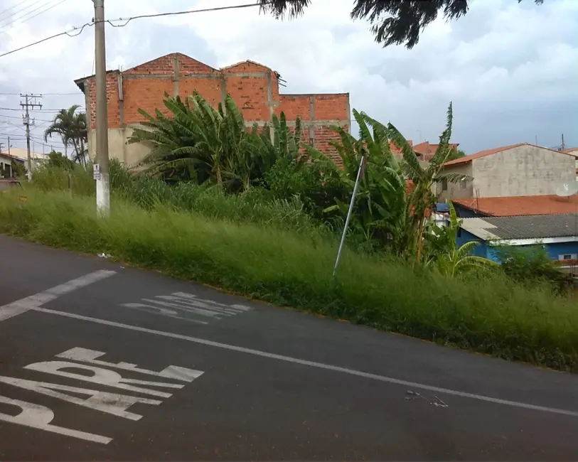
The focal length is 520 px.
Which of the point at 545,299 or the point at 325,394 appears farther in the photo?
the point at 545,299

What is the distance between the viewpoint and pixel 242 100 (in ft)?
60.9

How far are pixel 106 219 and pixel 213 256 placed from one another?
3.06 meters

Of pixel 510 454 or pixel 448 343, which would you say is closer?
pixel 510 454

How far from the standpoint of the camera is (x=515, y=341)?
7293 mm

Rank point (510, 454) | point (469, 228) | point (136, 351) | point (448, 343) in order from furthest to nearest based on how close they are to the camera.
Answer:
point (469, 228), point (448, 343), point (136, 351), point (510, 454)

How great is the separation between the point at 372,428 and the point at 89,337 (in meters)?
3.59

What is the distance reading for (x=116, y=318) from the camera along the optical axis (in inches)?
273

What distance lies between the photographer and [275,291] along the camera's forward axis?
8.65 m

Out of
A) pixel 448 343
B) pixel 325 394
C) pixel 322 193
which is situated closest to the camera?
pixel 325 394

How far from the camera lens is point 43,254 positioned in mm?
10508

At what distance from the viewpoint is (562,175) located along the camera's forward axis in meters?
40.8

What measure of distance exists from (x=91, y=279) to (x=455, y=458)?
22.6ft

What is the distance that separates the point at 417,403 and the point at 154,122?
14.0 m

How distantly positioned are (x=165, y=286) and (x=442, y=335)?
456 centimetres

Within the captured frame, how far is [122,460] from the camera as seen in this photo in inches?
136

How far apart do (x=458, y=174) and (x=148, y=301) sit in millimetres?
7557

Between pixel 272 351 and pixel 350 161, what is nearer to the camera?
pixel 272 351

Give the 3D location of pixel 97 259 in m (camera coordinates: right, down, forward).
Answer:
(-3.76, 0.56, 10.26)

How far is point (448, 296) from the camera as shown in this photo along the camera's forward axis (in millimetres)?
7887

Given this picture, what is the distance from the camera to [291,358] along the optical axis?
232 inches

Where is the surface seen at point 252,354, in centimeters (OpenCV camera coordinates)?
(-42, 139, 592)

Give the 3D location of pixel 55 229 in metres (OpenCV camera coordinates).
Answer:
(-5.00, -0.04, 11.23)
